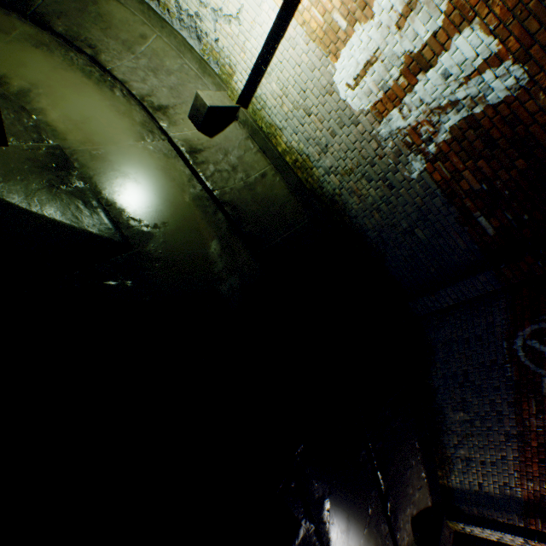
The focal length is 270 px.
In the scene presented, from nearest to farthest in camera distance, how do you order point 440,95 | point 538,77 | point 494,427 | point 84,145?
point 538,77, point 440,95, point 84,145, point 494,427

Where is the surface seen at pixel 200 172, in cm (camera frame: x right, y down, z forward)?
(-123, -171, 465)

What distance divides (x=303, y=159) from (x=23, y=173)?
3.96 m

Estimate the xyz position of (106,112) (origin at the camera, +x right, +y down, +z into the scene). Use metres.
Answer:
(-2.64, -2.54, 4.32)

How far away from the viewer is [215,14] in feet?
15.4

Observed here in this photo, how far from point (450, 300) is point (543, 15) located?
326 centimetres

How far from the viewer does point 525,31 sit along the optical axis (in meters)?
2.61

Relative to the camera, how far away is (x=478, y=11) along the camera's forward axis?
9.16ft

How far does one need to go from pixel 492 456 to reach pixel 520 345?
2617 millimetres

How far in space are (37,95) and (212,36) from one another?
304cm

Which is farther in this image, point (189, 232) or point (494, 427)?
point (494, 427)

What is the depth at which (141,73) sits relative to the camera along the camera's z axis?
194 inches

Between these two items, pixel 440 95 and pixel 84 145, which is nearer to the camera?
pixel 440 95

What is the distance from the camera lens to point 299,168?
506cm

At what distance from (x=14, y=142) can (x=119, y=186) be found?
44.0 inches

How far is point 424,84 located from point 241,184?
302cm

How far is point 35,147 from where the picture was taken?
3.33 meters

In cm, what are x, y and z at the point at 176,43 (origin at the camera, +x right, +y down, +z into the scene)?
(-185, -439, 521)

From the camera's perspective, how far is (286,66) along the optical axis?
4445 millimetres

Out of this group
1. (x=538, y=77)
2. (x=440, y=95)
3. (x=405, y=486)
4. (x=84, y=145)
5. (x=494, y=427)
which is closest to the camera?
(x=538, y=77)

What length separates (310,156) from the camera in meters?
4.83

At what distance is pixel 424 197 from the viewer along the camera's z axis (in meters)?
4.01

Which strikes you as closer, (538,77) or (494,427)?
(538,77)
